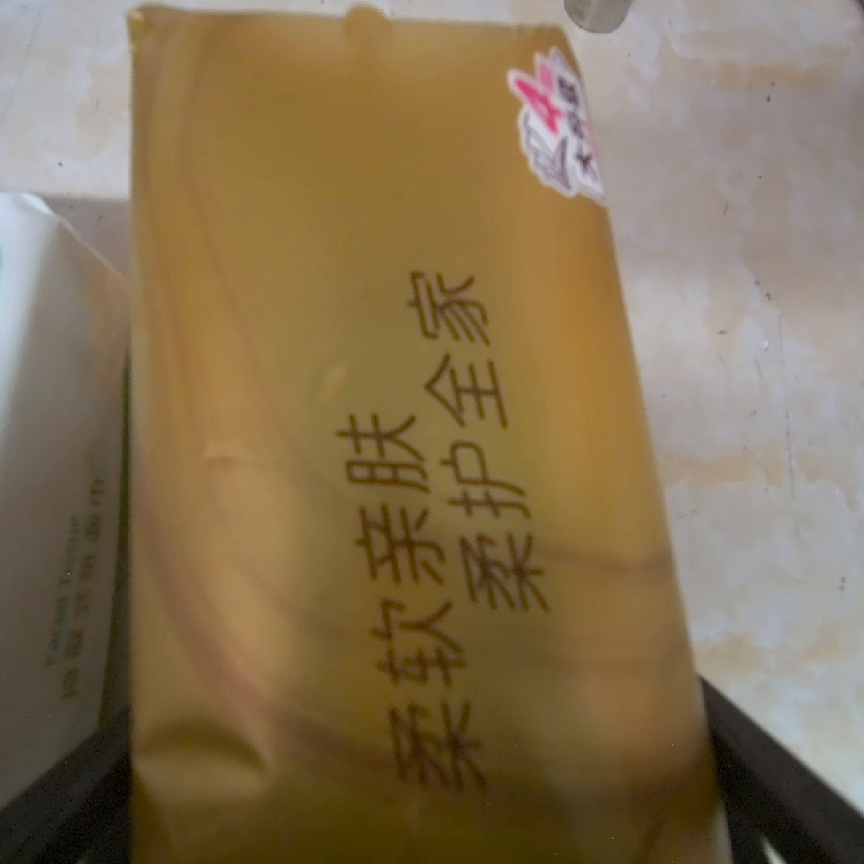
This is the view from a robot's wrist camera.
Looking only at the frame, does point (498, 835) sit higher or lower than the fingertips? lower
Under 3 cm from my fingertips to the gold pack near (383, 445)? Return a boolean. false
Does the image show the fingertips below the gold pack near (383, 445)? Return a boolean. true
